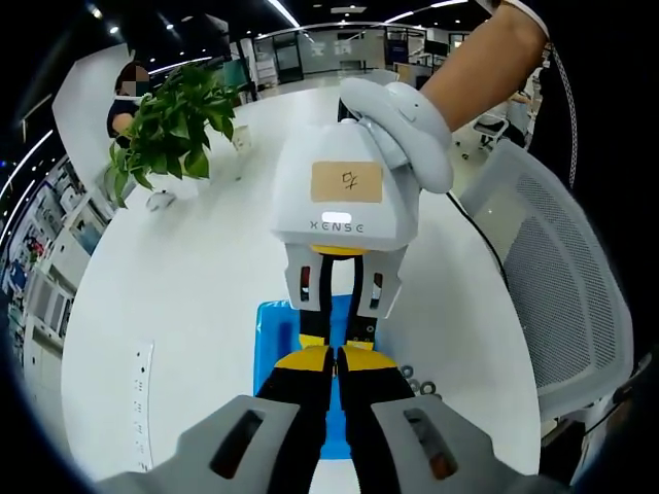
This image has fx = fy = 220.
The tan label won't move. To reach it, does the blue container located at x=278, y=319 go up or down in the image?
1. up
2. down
1
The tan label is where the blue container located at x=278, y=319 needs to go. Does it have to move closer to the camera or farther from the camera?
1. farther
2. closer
2
